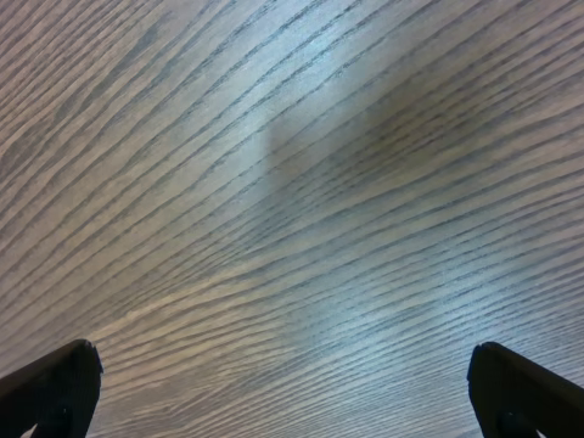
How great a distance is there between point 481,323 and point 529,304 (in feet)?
0.083

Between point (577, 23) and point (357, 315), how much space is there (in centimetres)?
16.6

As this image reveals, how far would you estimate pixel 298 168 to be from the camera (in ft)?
0.647

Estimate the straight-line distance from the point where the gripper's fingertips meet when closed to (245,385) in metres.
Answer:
0.178

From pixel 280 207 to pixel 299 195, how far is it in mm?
12

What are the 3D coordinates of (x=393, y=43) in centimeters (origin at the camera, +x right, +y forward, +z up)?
(4.4, 17.1, 7.6)

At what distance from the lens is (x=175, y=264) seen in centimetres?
23.0

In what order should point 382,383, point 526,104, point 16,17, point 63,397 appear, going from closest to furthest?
point 63,397 < point 526,104 < point 16,17 < point 382,383

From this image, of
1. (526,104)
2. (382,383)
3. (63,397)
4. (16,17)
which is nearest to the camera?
(63,397)

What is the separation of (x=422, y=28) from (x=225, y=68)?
0.089 meters

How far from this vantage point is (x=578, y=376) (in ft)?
0.705

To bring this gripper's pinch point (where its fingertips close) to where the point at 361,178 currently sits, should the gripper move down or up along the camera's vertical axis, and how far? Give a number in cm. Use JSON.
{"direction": "up", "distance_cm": 5.4}

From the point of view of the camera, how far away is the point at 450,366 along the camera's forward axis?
22.5cm

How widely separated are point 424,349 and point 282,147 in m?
0.138

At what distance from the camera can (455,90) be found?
0.569 ft

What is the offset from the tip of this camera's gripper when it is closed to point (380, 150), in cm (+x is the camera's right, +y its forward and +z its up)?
(4.4, 9.3, 6.7)

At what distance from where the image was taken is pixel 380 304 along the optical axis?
0.218 meters

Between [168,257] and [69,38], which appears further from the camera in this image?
[168,257]

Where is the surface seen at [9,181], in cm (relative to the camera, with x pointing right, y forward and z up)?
(-16.7, 22.7, 2.2)

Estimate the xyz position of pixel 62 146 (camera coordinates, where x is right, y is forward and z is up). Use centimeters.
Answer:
(-12.6, 21.3, 4.0)

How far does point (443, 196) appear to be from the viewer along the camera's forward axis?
0.191 meters

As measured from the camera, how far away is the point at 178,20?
18.0 centimetres

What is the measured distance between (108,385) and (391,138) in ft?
0.825

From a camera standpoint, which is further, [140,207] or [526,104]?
[140,207]

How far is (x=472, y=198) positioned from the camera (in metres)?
0.189

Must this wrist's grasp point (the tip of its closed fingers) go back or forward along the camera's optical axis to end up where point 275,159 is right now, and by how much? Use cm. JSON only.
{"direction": "forward", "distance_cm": 10.3}
